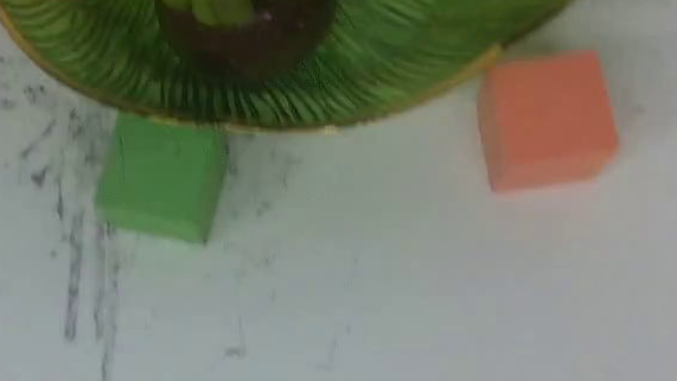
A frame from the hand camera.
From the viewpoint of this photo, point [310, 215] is 0.38 meters away.
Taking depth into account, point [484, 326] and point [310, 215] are 0.07 meters apart.
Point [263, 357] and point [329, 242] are 0.05 meters apart.
